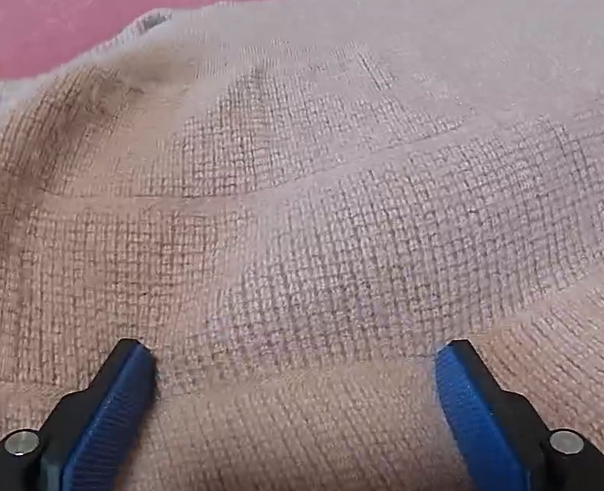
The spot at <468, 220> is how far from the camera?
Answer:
About 121 millimetres
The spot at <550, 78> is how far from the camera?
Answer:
About 154 millimetres
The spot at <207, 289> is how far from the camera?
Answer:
About 120 millimetres
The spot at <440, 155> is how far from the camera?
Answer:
About 133 millimetres
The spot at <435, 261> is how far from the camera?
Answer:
About 117 millimetres
